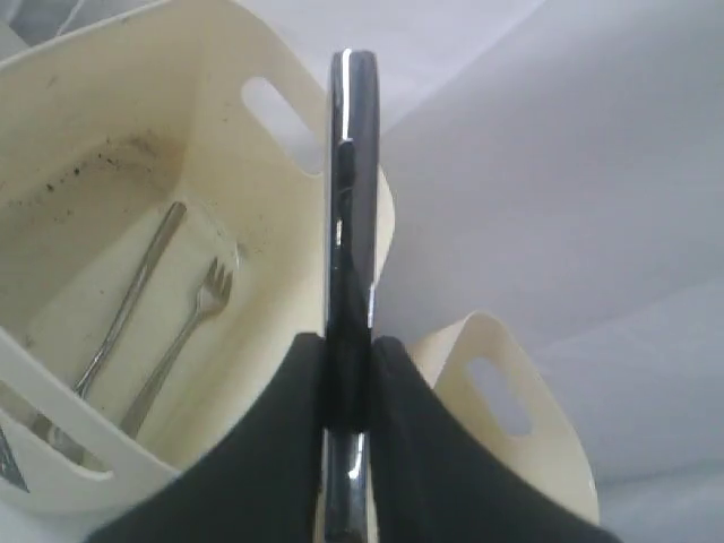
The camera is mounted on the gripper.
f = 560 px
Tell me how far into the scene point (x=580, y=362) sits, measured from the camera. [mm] ~481 mm
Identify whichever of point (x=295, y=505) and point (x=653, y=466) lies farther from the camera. point (x=653, y=466)
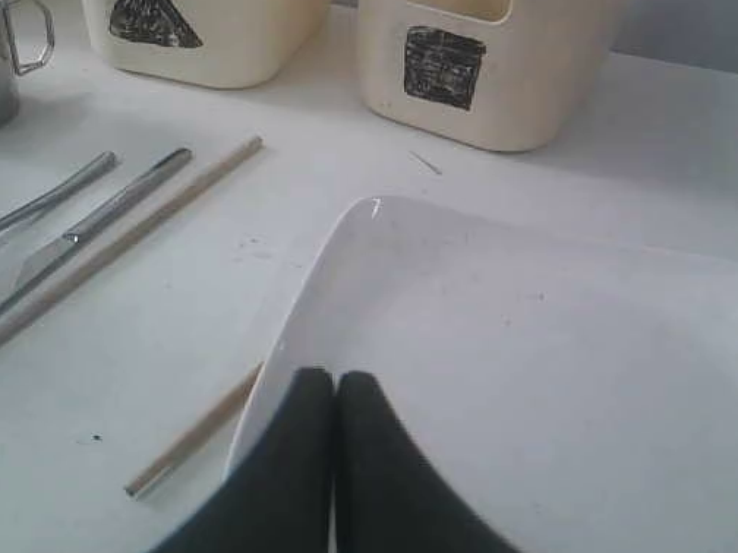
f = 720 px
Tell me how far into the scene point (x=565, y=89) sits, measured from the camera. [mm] ~492 mm
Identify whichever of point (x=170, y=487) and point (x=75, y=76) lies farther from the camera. point (x=75, y=76)
